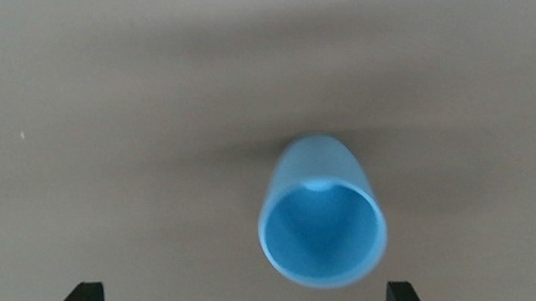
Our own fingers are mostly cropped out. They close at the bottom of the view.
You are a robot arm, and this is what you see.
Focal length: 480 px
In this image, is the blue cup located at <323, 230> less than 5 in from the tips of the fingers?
No

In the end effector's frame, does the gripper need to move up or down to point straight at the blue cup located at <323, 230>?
Down

